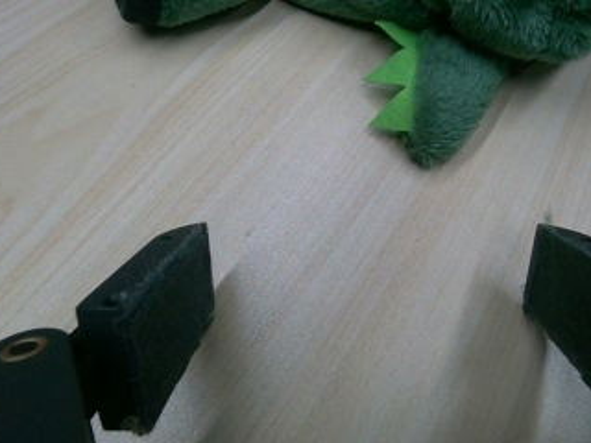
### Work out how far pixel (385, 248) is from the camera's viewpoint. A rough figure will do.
About 11 centimeters.

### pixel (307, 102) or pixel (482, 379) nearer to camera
That's pixel (482, 379).

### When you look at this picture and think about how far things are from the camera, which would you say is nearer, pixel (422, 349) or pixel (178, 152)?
Pixel (422, 349) is closer.

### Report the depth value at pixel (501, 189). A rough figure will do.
11 centimeters.

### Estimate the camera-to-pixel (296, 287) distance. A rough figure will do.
Maybe 11 centimeters.

